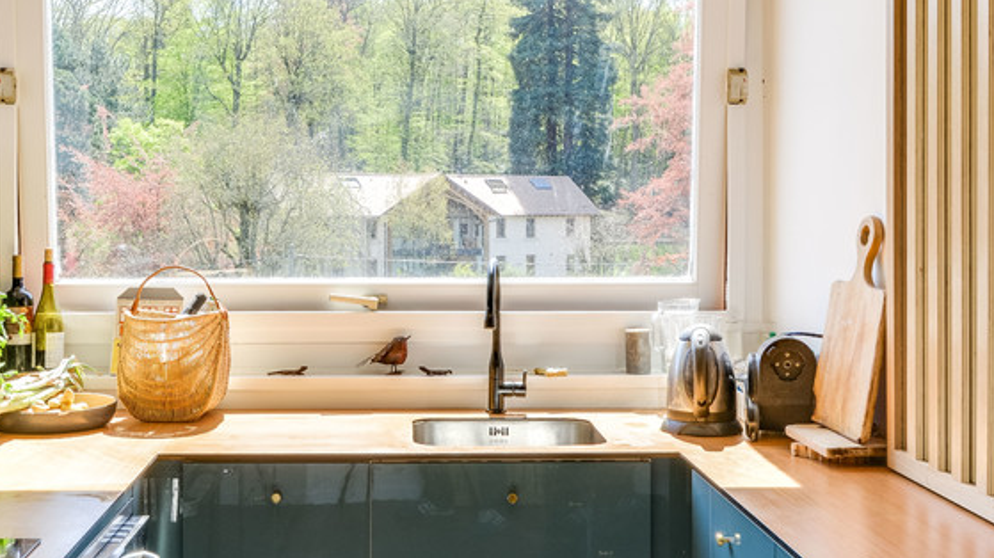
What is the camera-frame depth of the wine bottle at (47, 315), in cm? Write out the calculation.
Edge pixels: (49, 249), (49, 368)
Real span parallel to the image plane ≈ 31.9 cm
Span in the image = 368 - 249 = 119 px
Focal length ≈ 1170 px
Depth = focal length · real span / span in the image = 1170 · 31.9 / 119 = 313.6 cm
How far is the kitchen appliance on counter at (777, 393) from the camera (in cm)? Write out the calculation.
Edge pixels: (779, 335), (779, 434)
Real span parallel to the image plane ≈ 22.8 cm
Span in the image = 434 - 335 = 99 px
Depth = focal length · real span / span in the image = 1170 · 22.8 / 99 = 269.5 cm
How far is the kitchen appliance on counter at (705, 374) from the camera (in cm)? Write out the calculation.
Edge pixels: (700, 324), (700, 436)
Real span parallel to the image plane ≈ 25.7 cm
Span in the image = 436 - 324 = 112 px
Depth = focal length · real span / span in the image = 1170 · 25.7 / 112 = 268.5 cm
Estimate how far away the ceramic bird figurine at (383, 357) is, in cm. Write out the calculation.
Edge pixels: (405, 335), (389, 373)
Real span parallel to the image plane ≈ 10.9 cm
Span in the image = √((405 - 389)² + (373 - 335)²) = 41 px
Depth = focal length · real span / span in the image = 1170 · 10.9 / 41 = 311.0 cm
